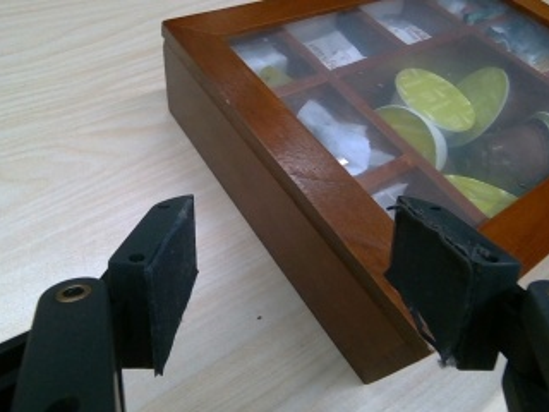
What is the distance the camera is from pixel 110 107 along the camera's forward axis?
232 millimetres

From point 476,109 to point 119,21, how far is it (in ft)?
0.862

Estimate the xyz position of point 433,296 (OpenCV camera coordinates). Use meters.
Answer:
(0.034, 0.019, 0.081)

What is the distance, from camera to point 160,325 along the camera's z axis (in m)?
0.073

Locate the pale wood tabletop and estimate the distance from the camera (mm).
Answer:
(28,129), 213 mm

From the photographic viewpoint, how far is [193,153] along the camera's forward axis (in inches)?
8.70

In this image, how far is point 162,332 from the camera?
0.074 m

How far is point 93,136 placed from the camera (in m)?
0.217

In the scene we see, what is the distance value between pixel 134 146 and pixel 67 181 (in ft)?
0.135

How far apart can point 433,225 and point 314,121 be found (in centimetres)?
10.7

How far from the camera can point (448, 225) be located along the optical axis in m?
0.083

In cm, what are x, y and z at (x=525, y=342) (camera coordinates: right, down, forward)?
(4.1, 2.3, 6.2)

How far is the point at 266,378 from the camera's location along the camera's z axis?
158 millimetres

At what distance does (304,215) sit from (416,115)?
9.2 centimetres

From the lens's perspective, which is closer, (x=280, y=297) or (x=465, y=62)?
(x=280, y=297)

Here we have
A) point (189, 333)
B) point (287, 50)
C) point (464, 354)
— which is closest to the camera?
point (464, 354)

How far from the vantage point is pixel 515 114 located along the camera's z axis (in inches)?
8.22

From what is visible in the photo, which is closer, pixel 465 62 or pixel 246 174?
pixel 246 174
